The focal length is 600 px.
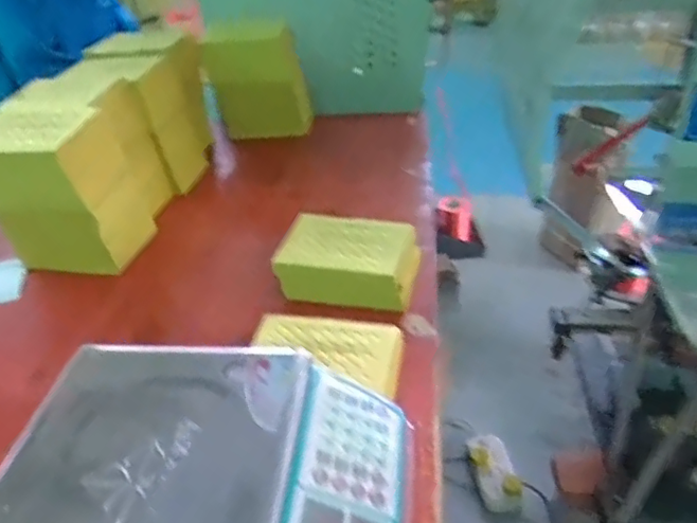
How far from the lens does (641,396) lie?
4.097 feet

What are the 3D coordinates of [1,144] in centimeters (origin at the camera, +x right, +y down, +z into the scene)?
(-43.7, -14.8, 76.0)

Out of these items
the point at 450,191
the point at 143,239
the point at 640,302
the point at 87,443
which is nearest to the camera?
the point at 87,443

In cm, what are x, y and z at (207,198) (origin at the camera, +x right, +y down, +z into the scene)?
(-23.5, -10.5, 100.0)

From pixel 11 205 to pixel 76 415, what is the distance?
0.416 meters

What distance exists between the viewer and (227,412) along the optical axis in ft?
1.637

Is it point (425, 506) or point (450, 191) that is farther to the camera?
point (450, 191)

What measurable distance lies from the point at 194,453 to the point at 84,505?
0.286ft

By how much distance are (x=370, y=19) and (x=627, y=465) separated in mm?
1081

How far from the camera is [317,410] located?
0.530 metres

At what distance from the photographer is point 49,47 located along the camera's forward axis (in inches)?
50.97

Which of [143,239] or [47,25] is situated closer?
[143,239]

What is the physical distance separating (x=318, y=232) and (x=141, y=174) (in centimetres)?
31.7

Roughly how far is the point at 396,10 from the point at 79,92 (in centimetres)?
62.1

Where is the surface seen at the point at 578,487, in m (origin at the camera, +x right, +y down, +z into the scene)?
(0.499, 0.490, 1.304)

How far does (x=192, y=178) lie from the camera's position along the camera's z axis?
1070 millimetres

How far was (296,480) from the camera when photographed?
18.47 inches

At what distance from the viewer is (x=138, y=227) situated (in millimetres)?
883

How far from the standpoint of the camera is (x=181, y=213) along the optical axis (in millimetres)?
962

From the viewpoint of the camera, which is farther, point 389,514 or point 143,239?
point 143,239

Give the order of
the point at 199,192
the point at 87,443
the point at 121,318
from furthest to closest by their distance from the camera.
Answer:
the point at 199,192 > the point at 121,318 > the point at 87,443

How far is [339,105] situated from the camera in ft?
4.912

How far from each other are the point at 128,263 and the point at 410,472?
517mm
